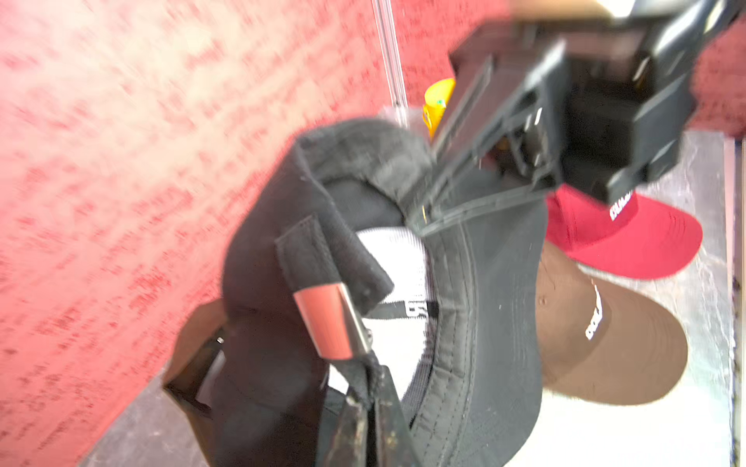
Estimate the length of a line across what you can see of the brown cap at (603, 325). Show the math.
Physical span: about 15.1 cm
Edges: (566, 394), (624, 288)
Span in the image = sqrt((624 - 566)^2 + (394 - 288)^2) = 121 px
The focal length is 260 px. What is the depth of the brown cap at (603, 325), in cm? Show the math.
Distance from the camera = focal length * physical span / span in the image = 260 * 15.1 / 121 = 32.4 cm
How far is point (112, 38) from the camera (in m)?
0.328
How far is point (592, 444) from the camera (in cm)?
28.2
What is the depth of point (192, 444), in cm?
39.0
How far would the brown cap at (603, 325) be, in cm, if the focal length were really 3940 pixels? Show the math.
Distance from the camera = focal length * physical span / span in the image = 3940 * 15.1 / 121 = 491.7 cm
